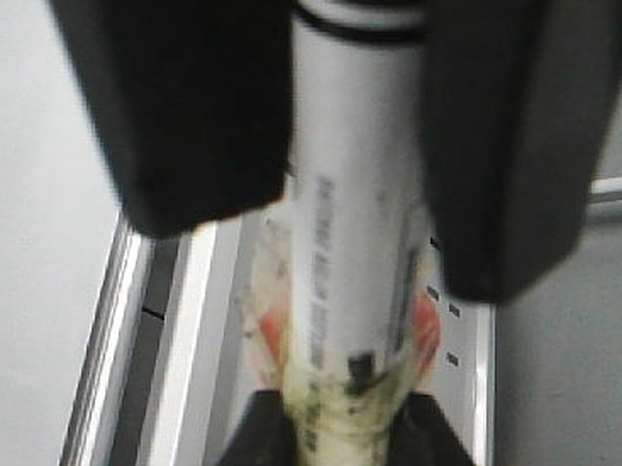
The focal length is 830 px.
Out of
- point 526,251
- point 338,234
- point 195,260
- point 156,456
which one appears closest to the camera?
point 526,251

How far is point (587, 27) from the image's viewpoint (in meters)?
0.06

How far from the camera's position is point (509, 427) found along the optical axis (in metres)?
1.05

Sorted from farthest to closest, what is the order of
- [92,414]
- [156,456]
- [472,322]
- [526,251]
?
[472,322]
[156,456]
[92,414]
[526,251]

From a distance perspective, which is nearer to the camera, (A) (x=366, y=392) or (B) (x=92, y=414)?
(A) (x=366, y=392)

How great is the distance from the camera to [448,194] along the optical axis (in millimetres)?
65

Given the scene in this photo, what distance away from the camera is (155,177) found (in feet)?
0.25

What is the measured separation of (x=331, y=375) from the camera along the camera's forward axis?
10.7 centimetres

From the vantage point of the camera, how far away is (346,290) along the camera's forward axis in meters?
0.10

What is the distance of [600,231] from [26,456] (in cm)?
93.2

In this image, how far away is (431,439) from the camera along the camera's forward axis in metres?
0.10

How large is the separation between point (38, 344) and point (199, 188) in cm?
23.1

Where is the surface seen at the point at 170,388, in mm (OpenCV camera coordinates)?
(-58, 65, 353)

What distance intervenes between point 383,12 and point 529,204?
0.072 feet

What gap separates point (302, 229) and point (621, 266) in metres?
1.04

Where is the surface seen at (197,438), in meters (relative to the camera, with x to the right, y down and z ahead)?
(-0.048, 0.086, 0.356)

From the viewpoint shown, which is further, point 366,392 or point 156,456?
point 156,456

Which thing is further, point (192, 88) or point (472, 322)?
point (472, 322)

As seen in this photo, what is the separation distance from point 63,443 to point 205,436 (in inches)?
3.04

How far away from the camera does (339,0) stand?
0.07 metres

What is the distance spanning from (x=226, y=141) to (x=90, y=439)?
0.25m

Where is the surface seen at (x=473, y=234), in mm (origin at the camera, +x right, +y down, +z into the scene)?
(13, 0, 66)

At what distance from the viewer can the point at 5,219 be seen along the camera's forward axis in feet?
0.94
